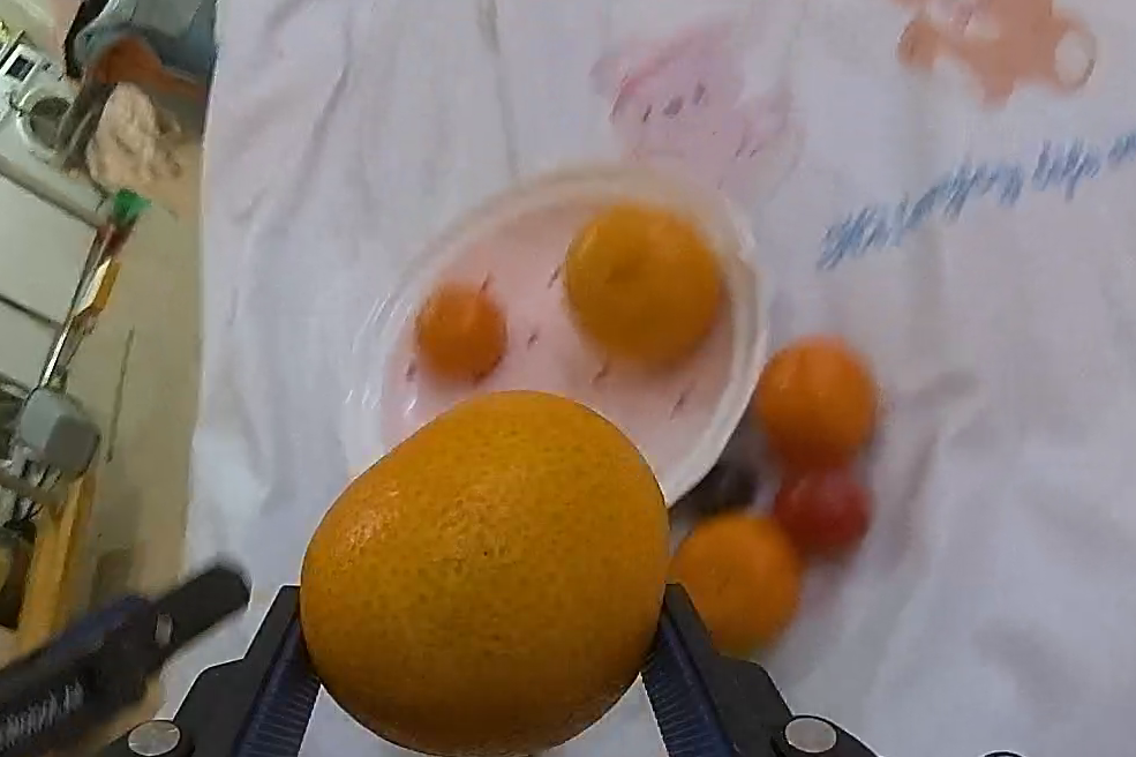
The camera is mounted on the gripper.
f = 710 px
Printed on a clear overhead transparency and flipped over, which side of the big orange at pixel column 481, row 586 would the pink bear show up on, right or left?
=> left
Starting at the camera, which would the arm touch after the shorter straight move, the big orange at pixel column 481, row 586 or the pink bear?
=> the big orange
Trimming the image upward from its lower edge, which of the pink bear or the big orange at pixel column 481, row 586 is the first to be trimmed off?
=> the big orange
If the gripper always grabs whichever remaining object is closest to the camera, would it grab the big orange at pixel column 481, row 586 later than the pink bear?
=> no
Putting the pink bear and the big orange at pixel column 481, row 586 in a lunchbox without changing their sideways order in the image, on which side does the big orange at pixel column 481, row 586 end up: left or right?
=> left
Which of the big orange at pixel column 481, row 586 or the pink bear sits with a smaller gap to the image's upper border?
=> the pink bear
